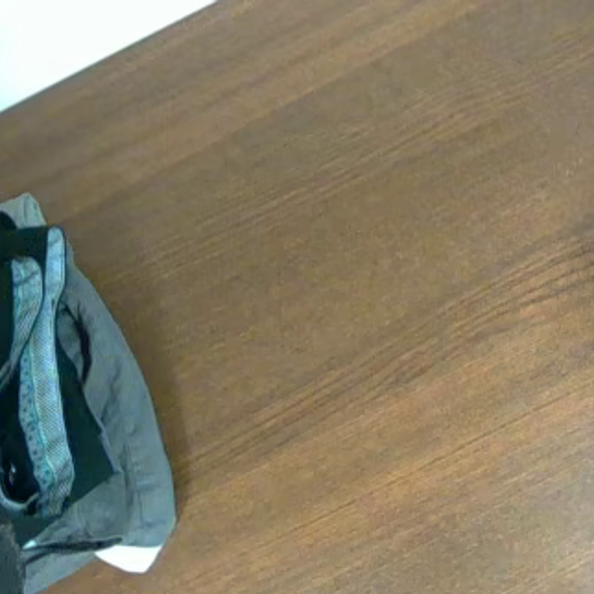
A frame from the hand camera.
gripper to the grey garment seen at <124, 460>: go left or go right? left
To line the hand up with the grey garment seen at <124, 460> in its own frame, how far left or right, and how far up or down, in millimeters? left by 140 / down by 203
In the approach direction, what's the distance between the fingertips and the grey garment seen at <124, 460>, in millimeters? 280
